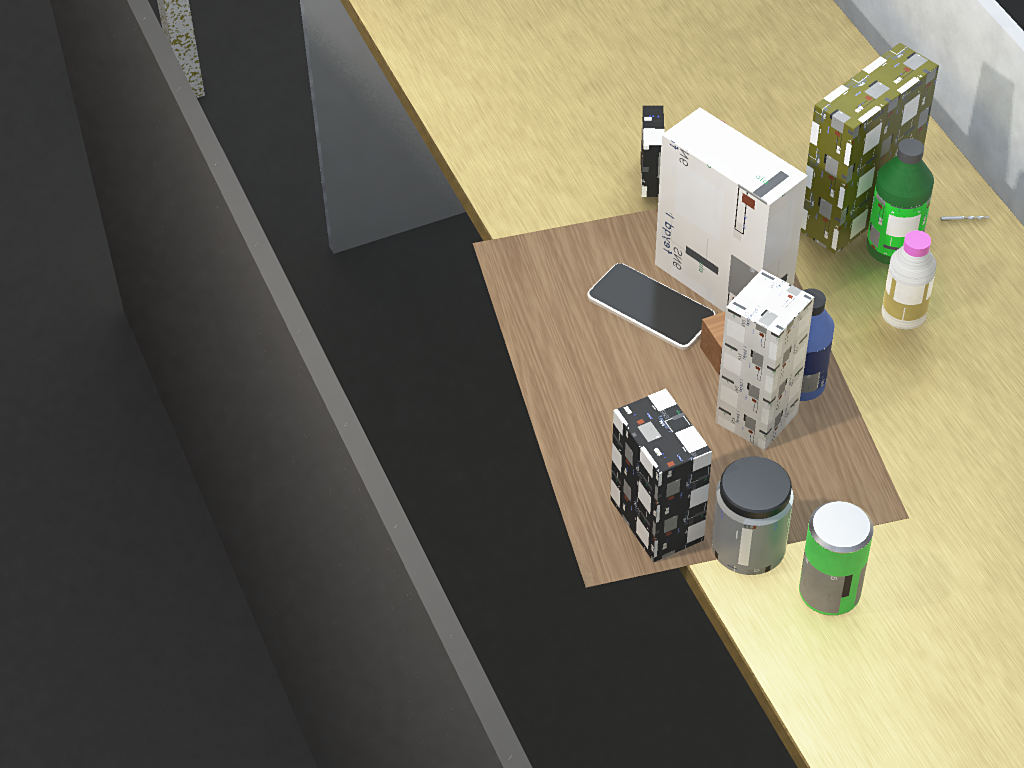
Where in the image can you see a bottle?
[899, 200]

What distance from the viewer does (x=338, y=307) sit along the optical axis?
3.41 metres

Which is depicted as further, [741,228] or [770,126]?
[770,126]

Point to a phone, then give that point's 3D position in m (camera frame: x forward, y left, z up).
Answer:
[650, 305], at (2.462, -0.166, 0.094)

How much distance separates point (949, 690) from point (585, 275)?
0.69 meters

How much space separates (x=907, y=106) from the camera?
2435mm

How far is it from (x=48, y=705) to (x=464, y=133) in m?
1.01

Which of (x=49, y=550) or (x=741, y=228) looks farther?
(x=49, y=550)

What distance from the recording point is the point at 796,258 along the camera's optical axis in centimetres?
240.7

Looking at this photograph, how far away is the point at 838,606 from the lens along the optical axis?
7.101ft

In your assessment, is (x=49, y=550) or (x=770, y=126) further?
(x=49, y=550)

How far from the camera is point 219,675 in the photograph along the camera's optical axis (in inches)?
116.06

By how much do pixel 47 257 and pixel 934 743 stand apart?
1.95 m

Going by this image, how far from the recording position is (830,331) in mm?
2304

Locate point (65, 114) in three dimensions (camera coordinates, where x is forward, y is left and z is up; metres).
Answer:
(3.724, 0.808, 0.488)

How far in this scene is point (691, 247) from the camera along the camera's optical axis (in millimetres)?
2438

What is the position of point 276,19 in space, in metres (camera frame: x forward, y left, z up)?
(3.887, 0.445, 0.688)

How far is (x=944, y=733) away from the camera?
2088 mm

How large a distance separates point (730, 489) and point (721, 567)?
4.60 inches
